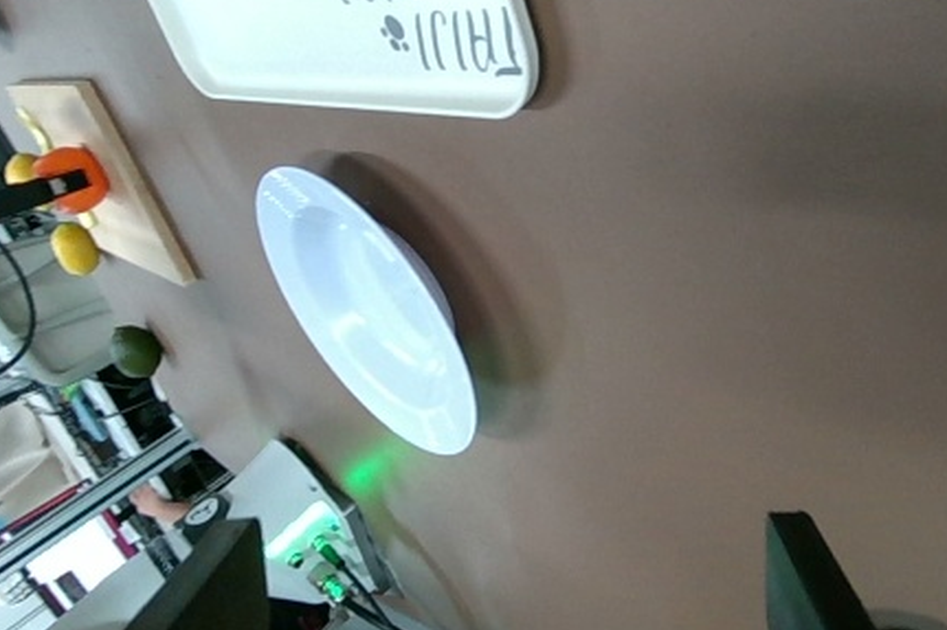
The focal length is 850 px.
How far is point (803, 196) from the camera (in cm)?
30.1
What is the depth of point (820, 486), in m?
0.373
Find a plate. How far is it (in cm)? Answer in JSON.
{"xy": [365, 310], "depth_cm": 61.3}
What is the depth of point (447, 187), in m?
0.466
